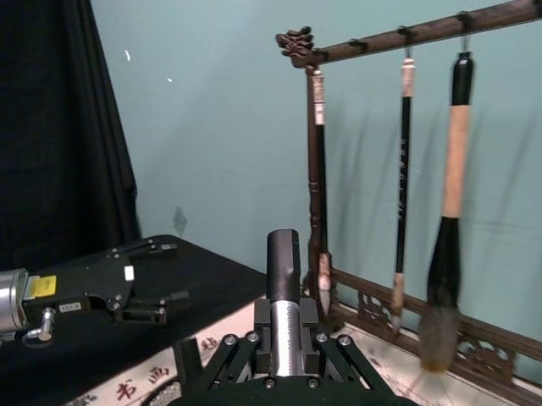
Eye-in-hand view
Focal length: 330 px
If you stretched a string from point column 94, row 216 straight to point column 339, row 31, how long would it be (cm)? 80.3 centimeters.
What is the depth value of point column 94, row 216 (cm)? 92.0 centimeters.
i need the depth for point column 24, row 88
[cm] 78.1 centimeters.
